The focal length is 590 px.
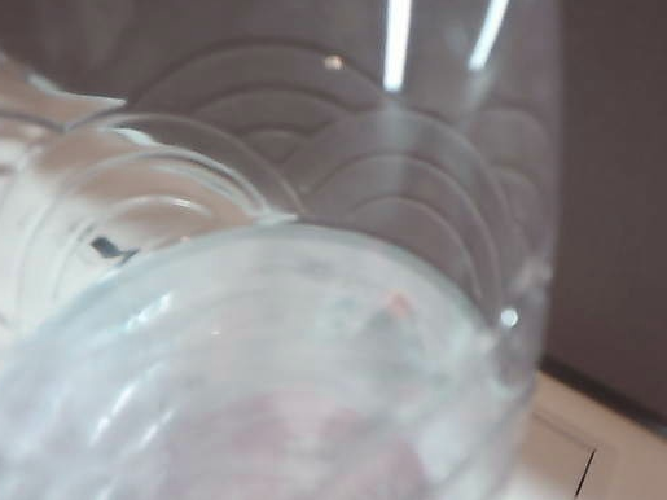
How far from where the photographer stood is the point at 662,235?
0.321 meters

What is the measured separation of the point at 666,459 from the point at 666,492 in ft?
0.096

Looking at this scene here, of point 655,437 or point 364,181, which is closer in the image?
point 655,437

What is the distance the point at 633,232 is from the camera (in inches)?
12.98

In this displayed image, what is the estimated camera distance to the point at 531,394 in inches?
15.17

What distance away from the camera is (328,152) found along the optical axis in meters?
0.492

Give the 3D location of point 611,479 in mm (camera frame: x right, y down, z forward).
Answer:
(160, 132, 340)

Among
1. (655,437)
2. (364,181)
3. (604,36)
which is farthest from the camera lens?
(364,181)

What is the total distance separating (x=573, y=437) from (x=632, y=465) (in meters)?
0.036

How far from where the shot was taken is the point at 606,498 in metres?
0.328

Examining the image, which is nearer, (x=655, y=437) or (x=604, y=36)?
(x=604, y=36)

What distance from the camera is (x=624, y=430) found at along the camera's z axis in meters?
0.377

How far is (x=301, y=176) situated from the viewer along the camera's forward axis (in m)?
0.483

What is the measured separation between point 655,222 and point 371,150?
23.8 centimetres

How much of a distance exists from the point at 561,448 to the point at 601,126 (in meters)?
0.190

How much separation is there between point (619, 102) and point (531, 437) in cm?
19.9

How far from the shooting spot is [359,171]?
0.493 metres

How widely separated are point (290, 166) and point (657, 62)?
0.276m

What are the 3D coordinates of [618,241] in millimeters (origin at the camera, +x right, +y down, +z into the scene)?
(164, -5, 337)

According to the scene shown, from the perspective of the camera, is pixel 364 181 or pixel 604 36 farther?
pixel 364 181

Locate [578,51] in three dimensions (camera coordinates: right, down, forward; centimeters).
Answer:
(13.0, -10.6, 31.1)

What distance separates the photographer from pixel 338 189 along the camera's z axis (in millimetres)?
488

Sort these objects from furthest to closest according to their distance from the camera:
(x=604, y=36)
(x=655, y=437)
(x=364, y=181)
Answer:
(x=364, y=181)
(x=655, y=437)
(x=604, y=36)
